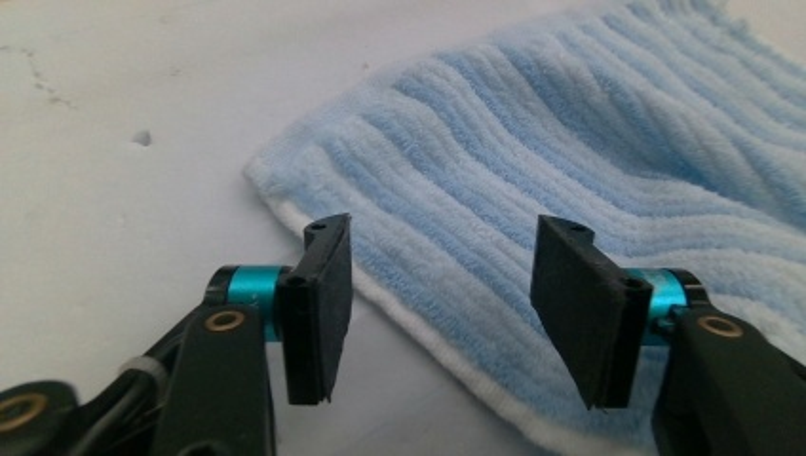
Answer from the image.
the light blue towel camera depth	6.0in
